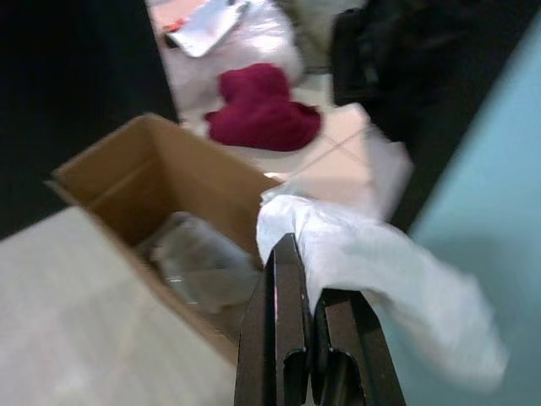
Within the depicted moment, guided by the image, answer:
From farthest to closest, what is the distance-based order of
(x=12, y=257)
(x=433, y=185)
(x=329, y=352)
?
(x=12, y=257)
(x=433, y=185)
(x=329, y=352)

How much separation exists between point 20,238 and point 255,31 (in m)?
0.872

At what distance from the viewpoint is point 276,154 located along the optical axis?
1.052 m

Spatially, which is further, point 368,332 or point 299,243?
point 299,243

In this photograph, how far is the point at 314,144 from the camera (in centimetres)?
107.6

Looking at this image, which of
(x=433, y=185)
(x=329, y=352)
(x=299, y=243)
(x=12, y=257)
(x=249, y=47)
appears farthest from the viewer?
(x=249, y=47)

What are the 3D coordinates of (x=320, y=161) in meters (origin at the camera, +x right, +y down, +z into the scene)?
(0.149, -0.114, 1.028)

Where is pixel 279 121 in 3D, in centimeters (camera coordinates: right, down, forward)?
(2.4, -22.4, 98.0)

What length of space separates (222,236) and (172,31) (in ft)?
2.556

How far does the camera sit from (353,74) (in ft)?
1.975

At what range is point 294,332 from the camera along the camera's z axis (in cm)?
6.7

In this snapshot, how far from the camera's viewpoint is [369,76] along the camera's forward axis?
575mm

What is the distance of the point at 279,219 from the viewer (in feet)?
0.379

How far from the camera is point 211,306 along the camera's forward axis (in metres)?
0.607

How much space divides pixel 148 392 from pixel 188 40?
0.978 meters

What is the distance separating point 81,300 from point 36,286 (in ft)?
0.405

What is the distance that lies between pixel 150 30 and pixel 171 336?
2.325 ft

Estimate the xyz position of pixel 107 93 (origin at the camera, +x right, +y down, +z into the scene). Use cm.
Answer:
(-40.1, -26.1, 83.7)

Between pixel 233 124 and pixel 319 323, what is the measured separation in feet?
3.194

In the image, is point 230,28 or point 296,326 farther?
point 230,28

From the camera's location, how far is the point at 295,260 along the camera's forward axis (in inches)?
3.28

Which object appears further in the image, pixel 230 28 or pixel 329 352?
pixel 230 28

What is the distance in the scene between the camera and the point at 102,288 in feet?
2.641
